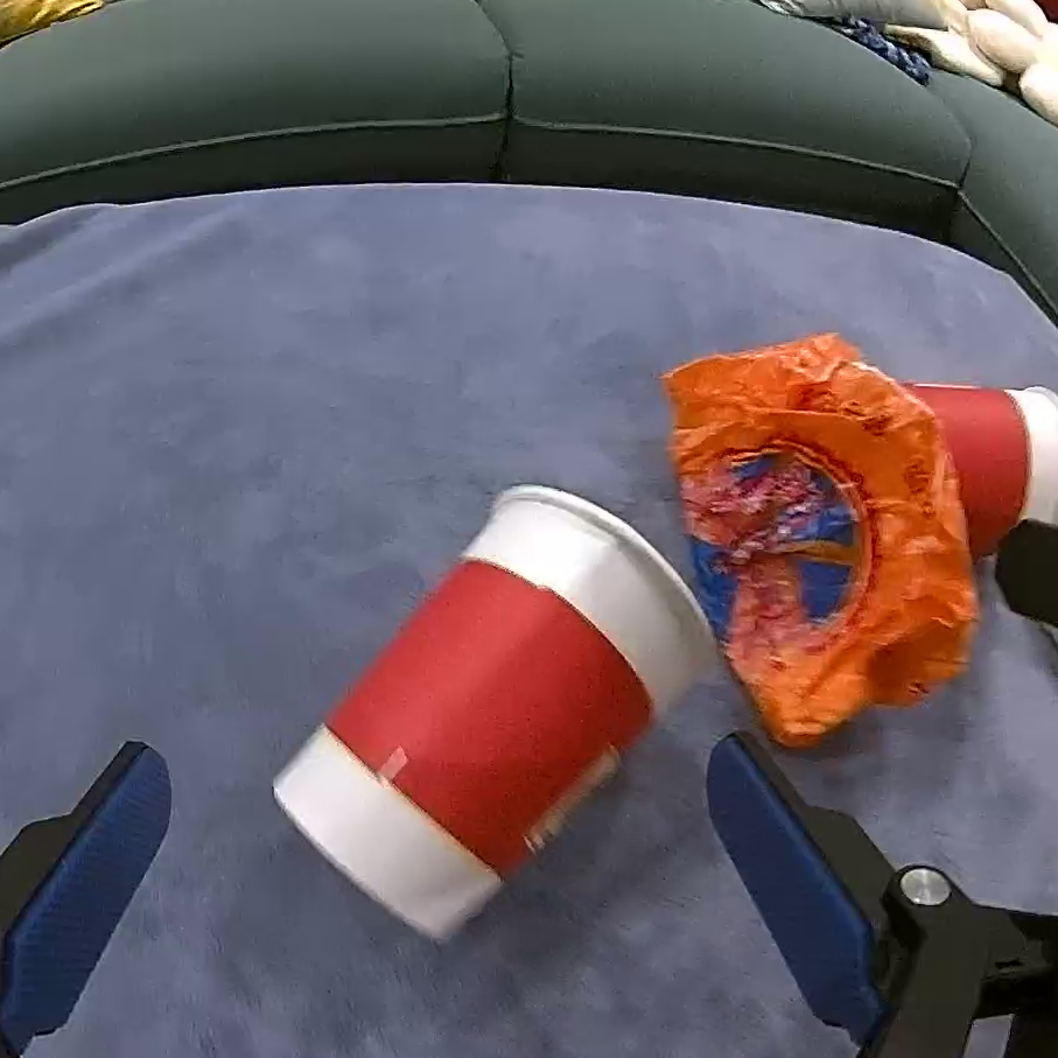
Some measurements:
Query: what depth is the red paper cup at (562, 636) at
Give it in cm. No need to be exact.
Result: 14 centimetres
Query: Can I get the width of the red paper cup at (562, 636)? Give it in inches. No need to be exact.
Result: 2 inches
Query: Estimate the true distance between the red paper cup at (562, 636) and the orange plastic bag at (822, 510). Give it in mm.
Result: 111 millimetres
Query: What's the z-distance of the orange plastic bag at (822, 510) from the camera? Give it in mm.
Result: 193 millimetres
